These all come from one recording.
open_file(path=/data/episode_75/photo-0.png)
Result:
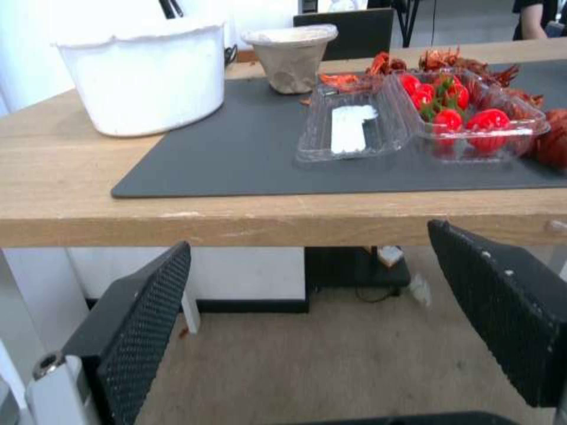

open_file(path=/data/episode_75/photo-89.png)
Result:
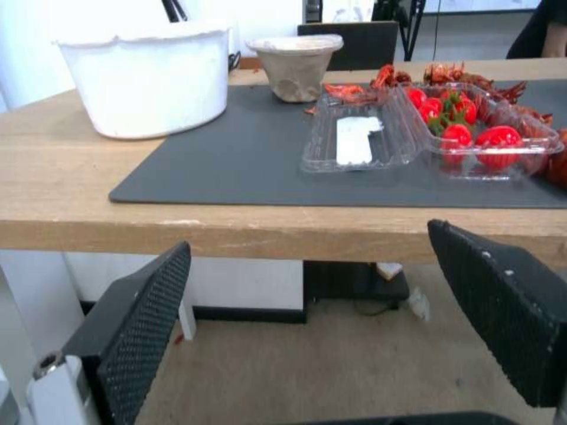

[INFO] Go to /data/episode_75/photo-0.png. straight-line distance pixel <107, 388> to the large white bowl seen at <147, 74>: 32.4 cm
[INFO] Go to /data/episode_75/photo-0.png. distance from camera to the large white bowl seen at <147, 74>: 33.3 cm
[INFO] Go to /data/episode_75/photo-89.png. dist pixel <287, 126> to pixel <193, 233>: 19.3 cm
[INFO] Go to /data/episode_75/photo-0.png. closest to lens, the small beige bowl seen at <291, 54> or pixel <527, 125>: pixel <527, 125>
